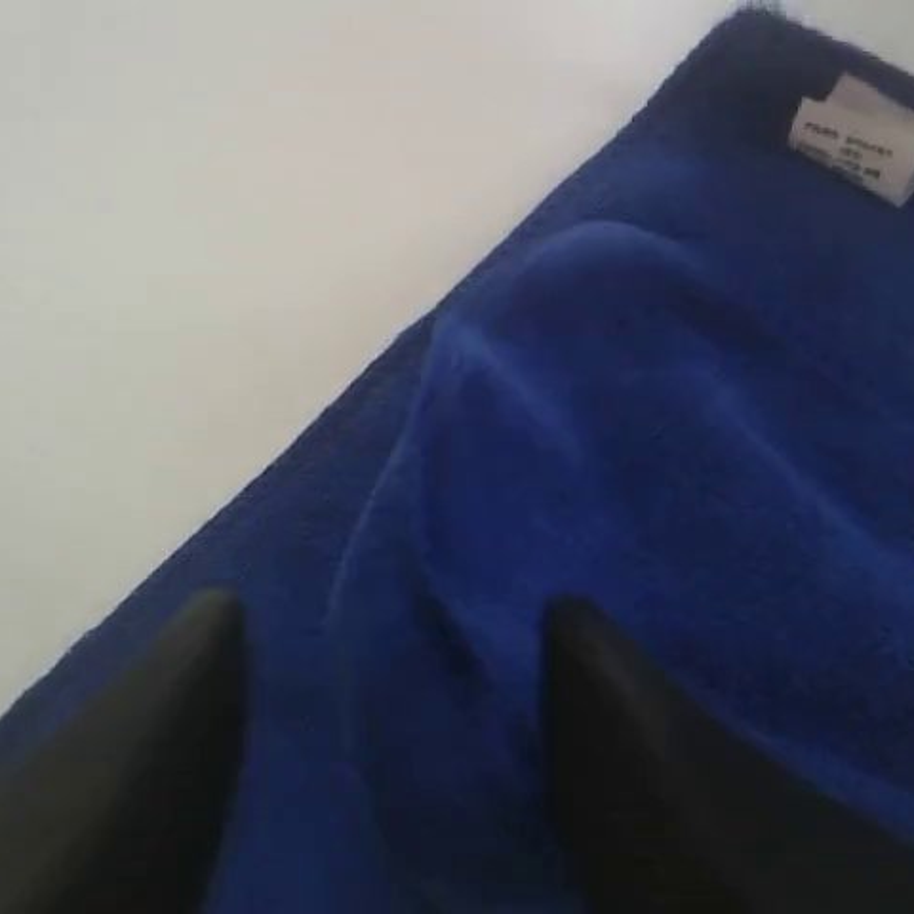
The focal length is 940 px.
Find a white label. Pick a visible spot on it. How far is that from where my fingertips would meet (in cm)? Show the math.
Where the fingertips would meet: pixel (383, 669), depth ≈ 12.0 cm
White label: pixel (867, 139), depth ≈ 18.8 cm
Forward = object depth − fingertip depth = 18.8 − 12.0 = 6.8 cm
Right of the fingertips ≈ 9.6 cm
Down from the fingertips ≈ -8.8 cm
Total distance = √(forward² + right² + down²) = √(6.8² + 9.6² + (-8.8)²) = 14.7 cm
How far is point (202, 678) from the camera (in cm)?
10.5
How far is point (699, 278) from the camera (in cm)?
19.1
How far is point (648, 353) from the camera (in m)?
0.19
